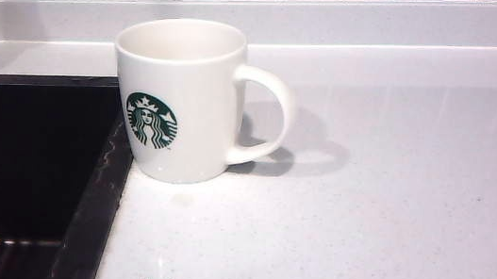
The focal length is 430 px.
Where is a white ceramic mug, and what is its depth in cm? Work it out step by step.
Position in the image: (184, 101)
Endpoints: (122, 110), (284, 83)
Span in pixels = √((284 - 122)² + (110 - 83)²) = 164 px
True span ≈ 10.6 cm
Depth = focal length · true span / span in pixels = 430 · 10.6 / 164 = 27.8 cm
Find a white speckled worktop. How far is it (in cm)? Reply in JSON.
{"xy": [349, 219], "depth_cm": 26.4}
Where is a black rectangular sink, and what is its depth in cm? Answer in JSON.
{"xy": [0, 153], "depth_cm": 46.2}
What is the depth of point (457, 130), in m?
0.357
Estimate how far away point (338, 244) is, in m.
0.247
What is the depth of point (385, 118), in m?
0.374
